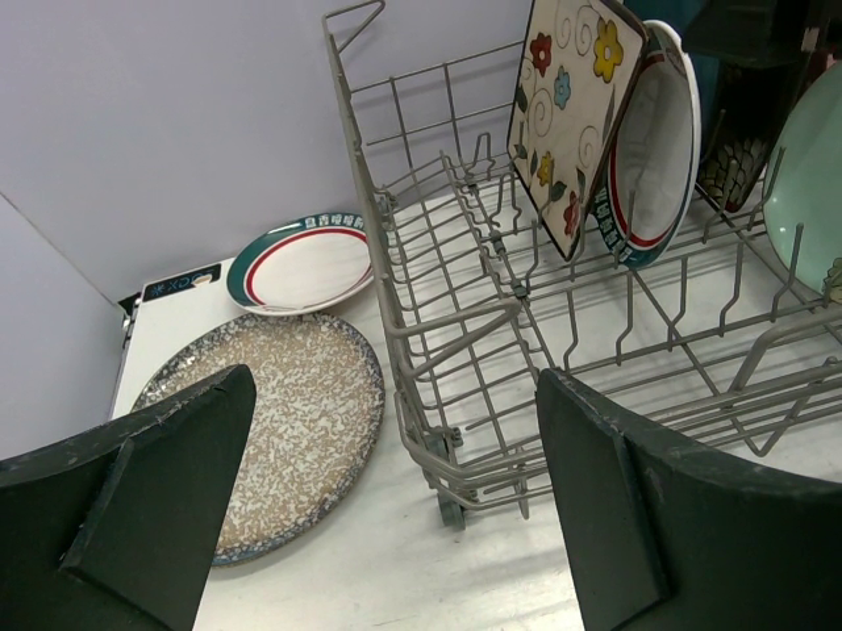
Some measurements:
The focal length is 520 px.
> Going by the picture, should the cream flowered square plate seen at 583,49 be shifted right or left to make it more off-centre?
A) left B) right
B
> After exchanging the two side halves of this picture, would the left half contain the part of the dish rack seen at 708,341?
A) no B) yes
B
